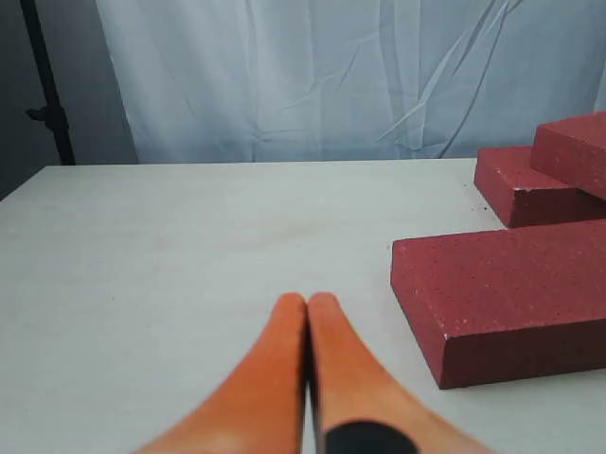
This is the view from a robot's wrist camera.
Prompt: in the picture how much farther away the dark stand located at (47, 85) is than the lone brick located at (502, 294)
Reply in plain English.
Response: By about 36.0 centimeters.

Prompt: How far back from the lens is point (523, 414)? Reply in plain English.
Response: 30.9 centimeters.

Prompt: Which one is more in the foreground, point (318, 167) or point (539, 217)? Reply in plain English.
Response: Point (539, 217), I think.

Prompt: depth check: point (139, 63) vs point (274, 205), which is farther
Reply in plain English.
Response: Point (139, 63), by depth.

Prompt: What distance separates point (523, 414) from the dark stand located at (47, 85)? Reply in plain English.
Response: Somewhere around 72.4 centimeters.

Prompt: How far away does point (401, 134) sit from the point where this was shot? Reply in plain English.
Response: 71.1 centimeters or so.

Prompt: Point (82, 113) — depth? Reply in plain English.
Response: I'd estimate 74.0 centimeters.

